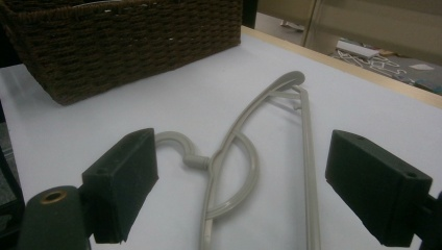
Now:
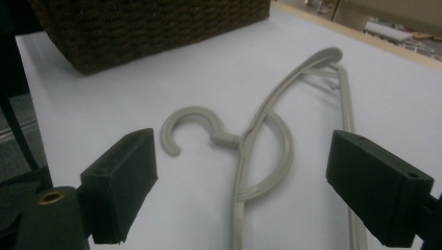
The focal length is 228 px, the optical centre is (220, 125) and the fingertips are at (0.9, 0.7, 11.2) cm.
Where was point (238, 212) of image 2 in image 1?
[207, 230]
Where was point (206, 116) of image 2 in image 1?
[179, 140]
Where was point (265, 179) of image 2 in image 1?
[233, 196]
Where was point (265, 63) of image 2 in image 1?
[236, 87]
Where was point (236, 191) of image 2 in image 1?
[205, 209]
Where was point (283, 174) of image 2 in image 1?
[249, 191]
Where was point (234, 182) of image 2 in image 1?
[203, 202]
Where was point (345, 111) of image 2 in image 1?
[305, 130]
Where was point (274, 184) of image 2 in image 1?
[241, 201]
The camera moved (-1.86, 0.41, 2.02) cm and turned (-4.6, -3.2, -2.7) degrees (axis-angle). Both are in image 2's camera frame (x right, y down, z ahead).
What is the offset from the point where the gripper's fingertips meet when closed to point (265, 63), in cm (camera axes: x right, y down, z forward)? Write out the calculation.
Match in image 1: (236, 87)
Lens distortion: small
Without the rotation = (236, 87) rotated by (4.6, 3.2, 2.7) degrees = (251, 69)
Parallax in x = 251 − 265 = -14 px
Pixels from centre = 251 − 220 = 31 px
Depth = (focal length × move right − pixels from centre × move ahead) / parallax = (228 × (-1.86) − 31 × 2.02) / (-14) = (-424.08 − 62.62) / (-14) = -486.7 / (-14) = 34.8 cm
Right of the camera = (x − centre x) × depth / focal length = (265 − 220) × 34.8 / 228 = 6.9 cm
Down from the camera = (y − centre y) × depth / focal length = (63 − 125) × 34.8 / 228 = -9.5 cm
Offset = (right, down, depth) − fingertips = (6.9, -9.5, 34.8) − (0.9, 0.7, 11.2) = (6.0, -10.2, 23.6) cm
Would closing now pinch that exact spot? no
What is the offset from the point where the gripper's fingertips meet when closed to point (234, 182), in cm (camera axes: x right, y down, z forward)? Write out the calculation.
Match in image 1: (203, 202)
Lens distortion: small
Without the rotation = (203, 202) rotated by (4.6, 3.2, 2.7) degrees = (213, 181)
Parallax in x = 213 − 234 = -21 px
Pixels from centre = 213 − 220 = -7 px
Depth = (focal length × move right − pixels from centre × move ahead) / parallax = (228 × (-1.86) − (-7) × 2.02) / (-21) = (-424.08 − (-14.14)) / (-21) = -409.94 / (-21) = 19.5 cm
Right of the camera = (x − centre x) × depth / focal length = (234 − 220) × 19.5 / 228 = 1.2 cm
Down from the camera = (y − centre y) × depth / focal length = (182 − 125) × 19.5 / 228 = 4.9 cm
Offset = (right, down, depth) − fingertips = (1.2, 4.9, 19.5) − (0.9, 0.7, 11.2) = (0.3, 4.2, 8.3) cm
Would closing now pinch that exact spot? no
